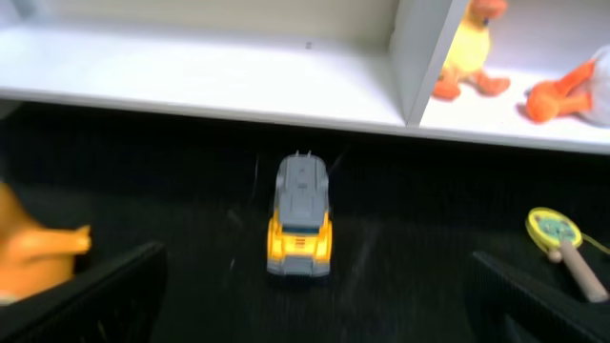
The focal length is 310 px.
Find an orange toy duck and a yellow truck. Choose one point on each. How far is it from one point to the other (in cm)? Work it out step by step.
Orange toy duck: at (471, 46), depth ≈ 35.3 cm
Yellow truck: at (299, 236), depth ≈ 26.7 cm
Gap across the image ≈ 28.2 cm
Depth gap = 35.3 - 26.7 = 8.6 cm
Total distance = sqrt(gap across the image^2 + depth gap^2) = sqrt(28.2^2 + 8.6^2) = 29.5 cm
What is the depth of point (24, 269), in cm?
22.3
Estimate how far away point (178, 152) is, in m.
0.402
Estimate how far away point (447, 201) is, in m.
0.371
